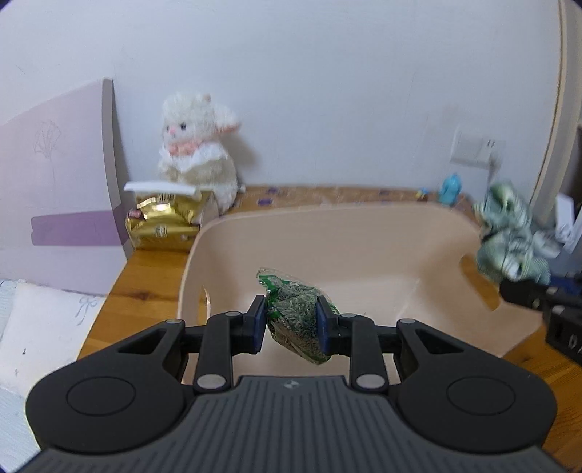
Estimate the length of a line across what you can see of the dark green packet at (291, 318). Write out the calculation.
Physical span ≈ 3.7 cm
Opposite edges: (280, 344), (307, 284)
Apparent span = √((307 − 280)² + (344 − 284)²) = 66 px
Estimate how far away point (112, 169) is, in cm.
49.9
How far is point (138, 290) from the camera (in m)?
0.339
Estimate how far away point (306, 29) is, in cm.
41.3
